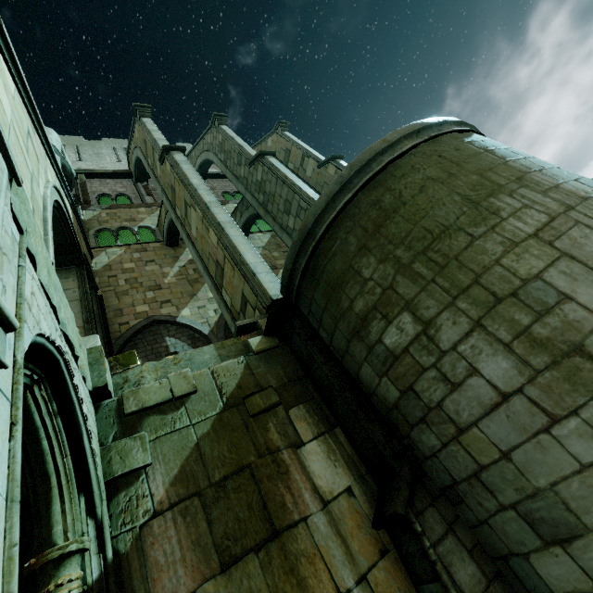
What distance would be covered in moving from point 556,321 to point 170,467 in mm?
5068

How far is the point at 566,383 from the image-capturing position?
116 inches

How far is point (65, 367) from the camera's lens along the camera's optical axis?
3375mm

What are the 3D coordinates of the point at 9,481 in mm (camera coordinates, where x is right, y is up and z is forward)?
(-1312, -846, 1356)

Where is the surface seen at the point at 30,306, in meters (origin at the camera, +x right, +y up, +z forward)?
(-2.12, -0.08, 2.36)

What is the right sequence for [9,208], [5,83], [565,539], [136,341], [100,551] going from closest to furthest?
[9,208]
[565,539]
[100,551]
[5,83]
[136,341]

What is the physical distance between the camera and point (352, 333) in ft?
15.9

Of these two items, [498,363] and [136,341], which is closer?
[498,363]

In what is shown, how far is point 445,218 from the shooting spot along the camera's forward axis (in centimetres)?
409

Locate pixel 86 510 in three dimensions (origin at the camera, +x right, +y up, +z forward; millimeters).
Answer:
(-2385, -2427, 3369)

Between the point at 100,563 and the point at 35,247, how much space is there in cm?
333

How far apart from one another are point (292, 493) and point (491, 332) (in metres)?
3.43

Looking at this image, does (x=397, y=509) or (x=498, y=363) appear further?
(x=397, y=509)

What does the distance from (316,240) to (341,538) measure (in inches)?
174

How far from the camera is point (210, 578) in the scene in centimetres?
342

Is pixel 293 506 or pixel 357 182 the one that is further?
pixel 357 182

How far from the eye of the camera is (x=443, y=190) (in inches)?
168

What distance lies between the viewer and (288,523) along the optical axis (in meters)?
3.97

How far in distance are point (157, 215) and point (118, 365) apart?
51.1 feet

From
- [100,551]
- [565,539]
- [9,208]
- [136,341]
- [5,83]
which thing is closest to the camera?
[9,208]

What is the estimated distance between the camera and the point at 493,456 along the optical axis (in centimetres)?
330

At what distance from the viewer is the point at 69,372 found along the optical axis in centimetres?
343

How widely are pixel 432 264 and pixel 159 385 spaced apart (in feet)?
15.0
